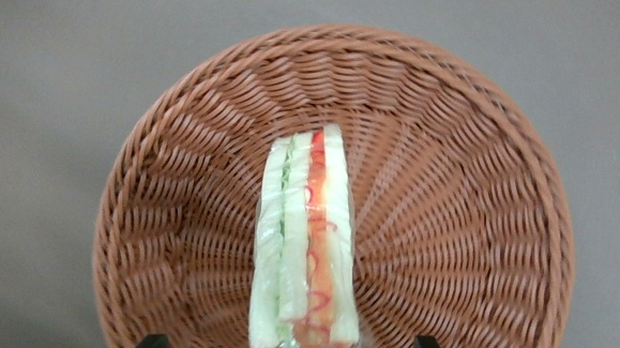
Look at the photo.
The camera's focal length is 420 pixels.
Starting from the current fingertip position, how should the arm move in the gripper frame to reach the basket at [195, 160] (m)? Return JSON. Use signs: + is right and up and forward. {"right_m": -0.074, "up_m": 0.065, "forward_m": 0.126}
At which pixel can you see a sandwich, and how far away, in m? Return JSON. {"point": [306, 246], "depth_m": 0.206}
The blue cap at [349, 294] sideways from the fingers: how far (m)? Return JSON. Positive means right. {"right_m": null}
